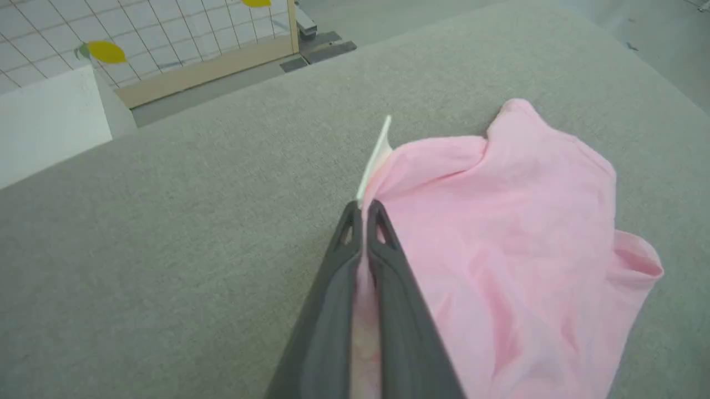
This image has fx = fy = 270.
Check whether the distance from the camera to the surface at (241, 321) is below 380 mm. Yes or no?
Yes
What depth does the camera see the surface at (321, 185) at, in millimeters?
201
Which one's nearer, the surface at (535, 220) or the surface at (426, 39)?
surface at (535, 220)
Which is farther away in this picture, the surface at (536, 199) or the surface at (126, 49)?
surface at (126, 49)
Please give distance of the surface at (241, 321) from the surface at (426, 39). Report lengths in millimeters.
320
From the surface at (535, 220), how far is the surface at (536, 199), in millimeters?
19
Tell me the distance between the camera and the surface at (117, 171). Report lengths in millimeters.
189
